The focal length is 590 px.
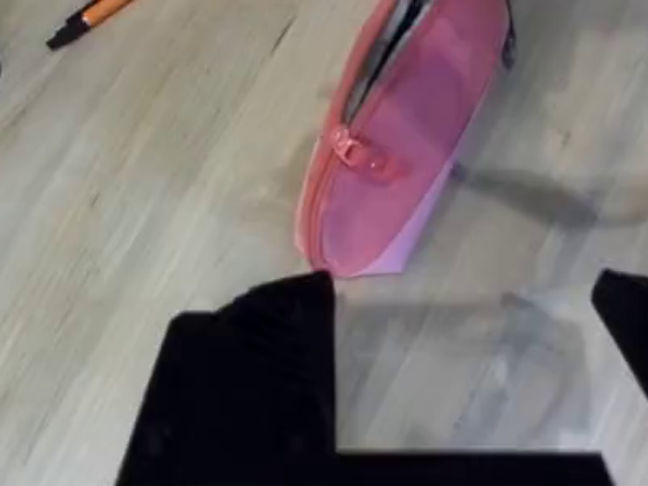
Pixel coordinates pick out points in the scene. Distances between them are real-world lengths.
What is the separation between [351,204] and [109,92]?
0.720 ft

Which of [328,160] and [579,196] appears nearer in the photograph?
[328,160]

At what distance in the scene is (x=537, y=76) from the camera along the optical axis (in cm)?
40.5

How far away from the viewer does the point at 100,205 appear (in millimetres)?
411

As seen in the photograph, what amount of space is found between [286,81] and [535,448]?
0.960 ft

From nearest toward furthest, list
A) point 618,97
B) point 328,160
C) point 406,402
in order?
point 328,160 < point 406,402 < point 618,97

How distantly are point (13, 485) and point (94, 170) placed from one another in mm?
213

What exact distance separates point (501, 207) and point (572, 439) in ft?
0.50

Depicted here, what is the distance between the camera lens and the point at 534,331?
1.221 feet

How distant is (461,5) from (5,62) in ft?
1.08

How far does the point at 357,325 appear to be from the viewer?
1.251 feet

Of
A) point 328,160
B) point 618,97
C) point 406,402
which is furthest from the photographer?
point 618,97

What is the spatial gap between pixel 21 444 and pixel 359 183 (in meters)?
0.28

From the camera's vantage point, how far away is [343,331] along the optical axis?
38.1 centimetres

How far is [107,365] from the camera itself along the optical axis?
38.9cm

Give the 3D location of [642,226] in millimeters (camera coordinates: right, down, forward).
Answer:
(207, -10, 380)

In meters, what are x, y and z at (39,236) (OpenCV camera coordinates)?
(-0.197, -0.004, 0.410)

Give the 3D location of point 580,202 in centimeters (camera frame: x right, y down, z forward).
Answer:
(16.9, -2.7, 38.6)

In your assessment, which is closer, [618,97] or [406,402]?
[406,402]

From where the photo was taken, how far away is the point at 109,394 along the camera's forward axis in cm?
38.5

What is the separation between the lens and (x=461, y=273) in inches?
15.06

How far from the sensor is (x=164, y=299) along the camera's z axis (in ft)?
1.29

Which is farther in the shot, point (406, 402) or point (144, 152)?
point (144, 152)
